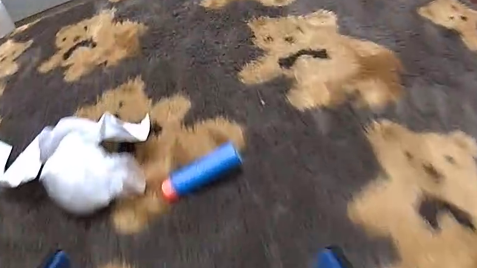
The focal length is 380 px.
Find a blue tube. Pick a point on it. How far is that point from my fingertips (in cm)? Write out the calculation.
Where the fingertips would meet: at (193, 259), depth ≈ 12.9 cm
Blue tube: at (216, 164), depth ≈ 19.3 cm
Forward = object depth - fingertip depth = 19.3 - 12.9 = 6.4 cm
Right of the fingertips ≈ 1.2 cm
Down from the fingertips ≈ -3.2 cm
Straight-line distance = sqrt(forward^2 + right^2 + down^2) = sqrt(6.4^2 + 1.2^2 + (-3.2)^2) = 7.3 cm
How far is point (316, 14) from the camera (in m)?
0.290
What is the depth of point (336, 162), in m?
0.189
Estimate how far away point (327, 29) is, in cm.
27.1
